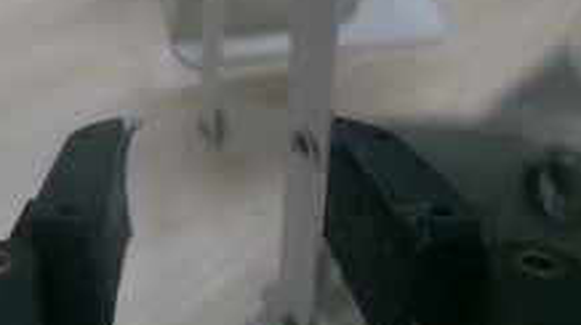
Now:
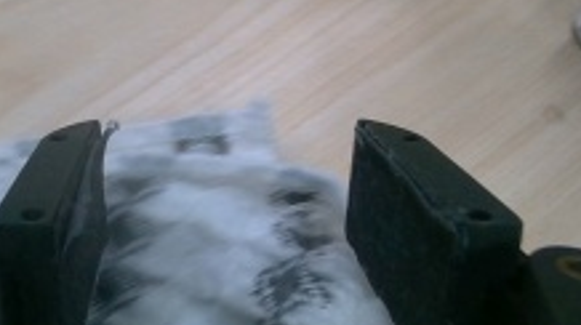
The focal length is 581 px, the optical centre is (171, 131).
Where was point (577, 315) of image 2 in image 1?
on the gripper
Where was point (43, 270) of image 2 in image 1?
on the gripper
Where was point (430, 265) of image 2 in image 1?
on the gripper
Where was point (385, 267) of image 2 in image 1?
on the gripper
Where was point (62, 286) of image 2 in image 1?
on the gripper
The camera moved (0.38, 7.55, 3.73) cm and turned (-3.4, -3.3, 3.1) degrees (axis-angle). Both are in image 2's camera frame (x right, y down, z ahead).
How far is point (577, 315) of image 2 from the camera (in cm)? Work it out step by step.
In image 1: it moves with the camera, so can't triangulate
Estimated depth ≈ 5.8 cm
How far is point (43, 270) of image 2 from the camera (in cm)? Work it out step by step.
In image 1: it moves with the camera, so can't triangulate
Estimated depth ≈ 7.2 cm
